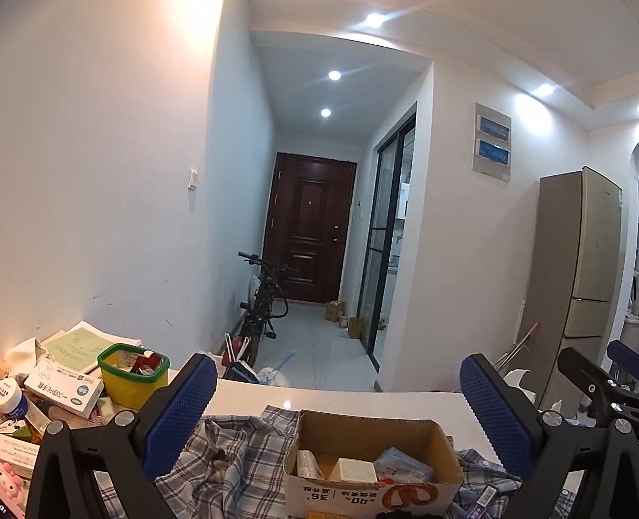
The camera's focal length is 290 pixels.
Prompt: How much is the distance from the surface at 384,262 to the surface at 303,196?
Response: It comes to 1.97 m.

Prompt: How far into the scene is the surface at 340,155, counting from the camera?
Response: I'd estimate 4.16 m.

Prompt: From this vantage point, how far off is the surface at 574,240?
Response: Roughly 1.28 m.

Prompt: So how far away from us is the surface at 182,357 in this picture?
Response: Maybe 1.39 m.

